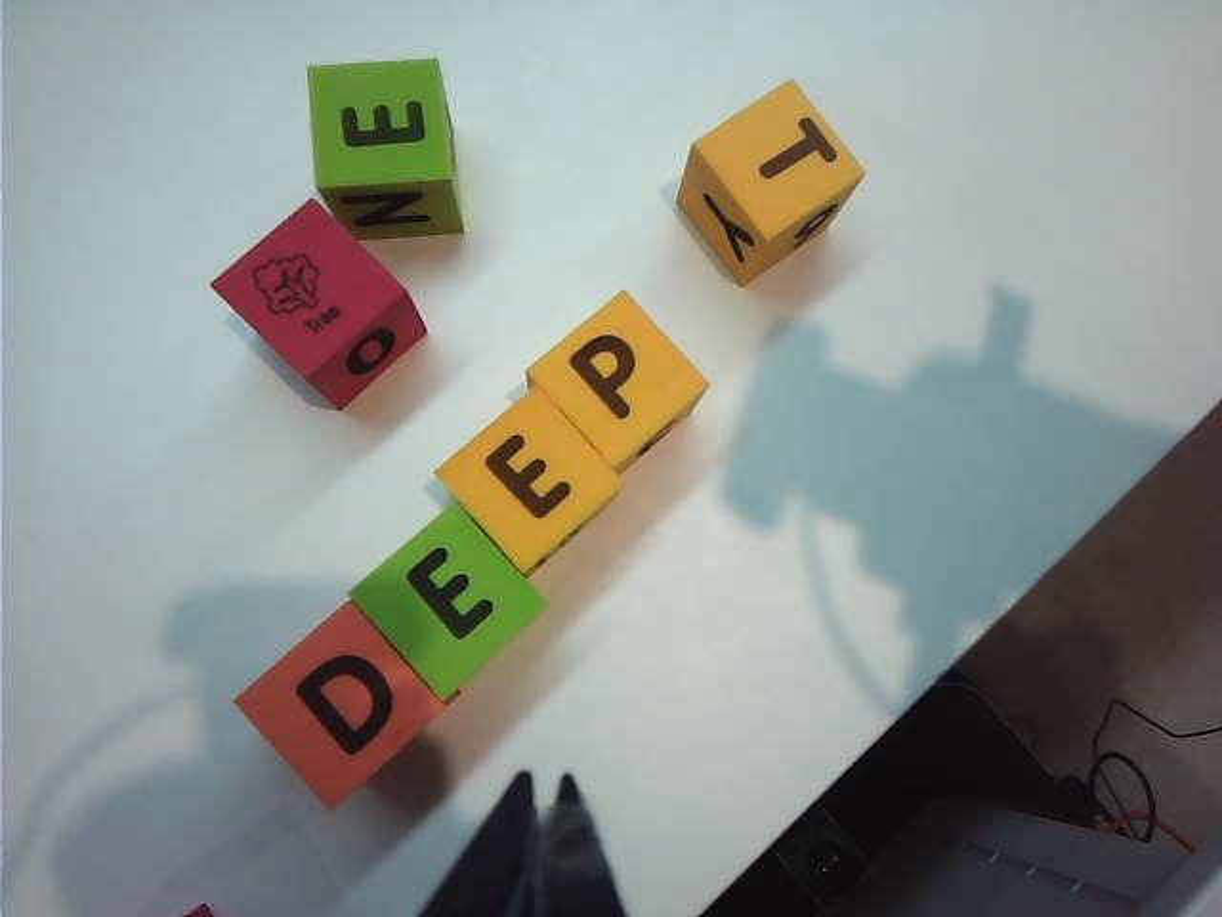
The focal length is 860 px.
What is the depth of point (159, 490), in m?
0.355
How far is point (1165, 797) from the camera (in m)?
1.166
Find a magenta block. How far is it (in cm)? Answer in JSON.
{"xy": [319, 304], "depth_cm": 32.2}
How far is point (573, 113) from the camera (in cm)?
39.7
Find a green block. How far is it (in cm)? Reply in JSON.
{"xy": [384, 146], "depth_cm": 33.5}
